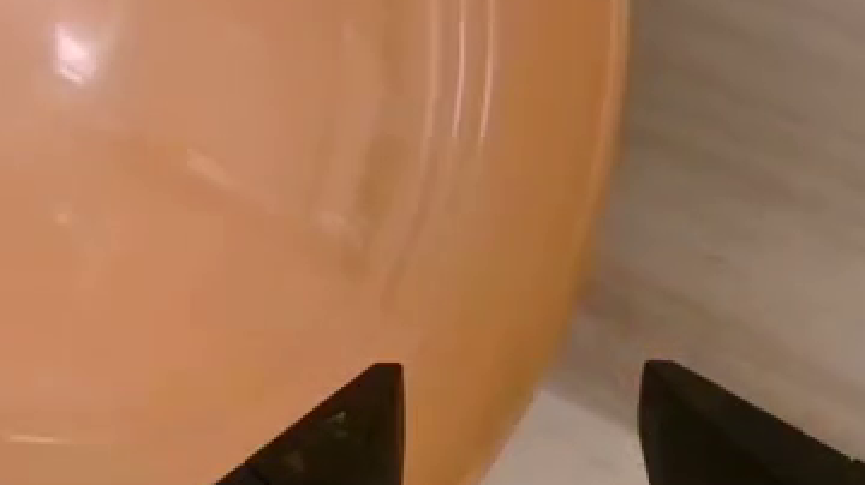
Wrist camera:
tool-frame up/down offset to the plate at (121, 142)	Up by 0.025m
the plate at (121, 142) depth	0.161m
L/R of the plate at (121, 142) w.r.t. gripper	Left
